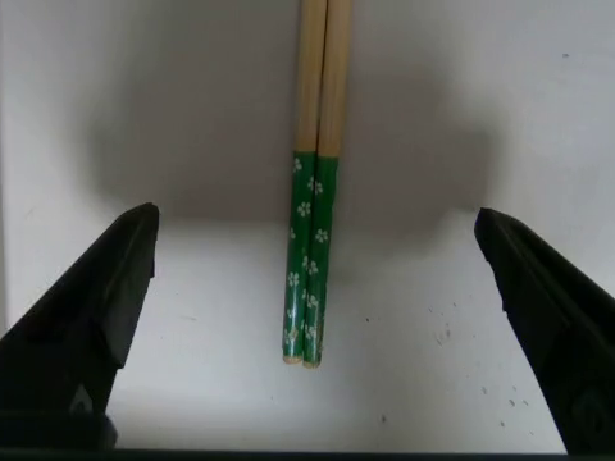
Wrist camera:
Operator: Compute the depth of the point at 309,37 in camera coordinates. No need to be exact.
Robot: Looks like 119 millimetres.
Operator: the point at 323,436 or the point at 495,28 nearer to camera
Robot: The nearer one is the point at 495,28.
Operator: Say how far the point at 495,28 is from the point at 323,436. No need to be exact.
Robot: That's roughly 152 millimetres.
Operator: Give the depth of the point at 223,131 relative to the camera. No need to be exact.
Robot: 128 millimetres or so.
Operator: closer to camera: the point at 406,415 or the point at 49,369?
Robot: Pretty sure it's the point at 49,369.
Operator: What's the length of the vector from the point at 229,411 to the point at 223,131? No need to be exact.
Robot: 104 millimetres or so.
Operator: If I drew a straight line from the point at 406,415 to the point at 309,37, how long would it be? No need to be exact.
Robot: Around 135 millimetres.
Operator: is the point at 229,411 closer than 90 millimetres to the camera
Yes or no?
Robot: No
